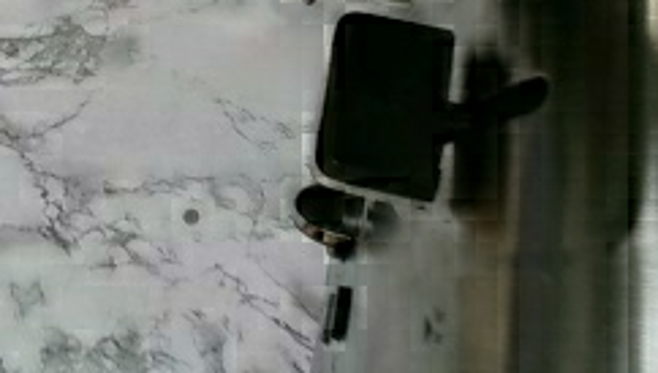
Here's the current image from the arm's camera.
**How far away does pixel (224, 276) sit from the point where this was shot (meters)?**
About 0.312 m.

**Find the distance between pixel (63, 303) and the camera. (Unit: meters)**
Around 0.298 m.

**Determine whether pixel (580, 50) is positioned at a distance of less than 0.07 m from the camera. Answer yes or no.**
no

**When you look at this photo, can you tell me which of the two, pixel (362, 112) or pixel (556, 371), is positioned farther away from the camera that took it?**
Farther: pixel (362, 112)

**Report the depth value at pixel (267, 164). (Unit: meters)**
Roughly 0.327 m.

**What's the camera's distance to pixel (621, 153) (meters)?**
Pixel (621, 153) sits about 0.153 m away.

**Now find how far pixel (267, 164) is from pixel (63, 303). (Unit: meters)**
My estimate is 0.092 m.

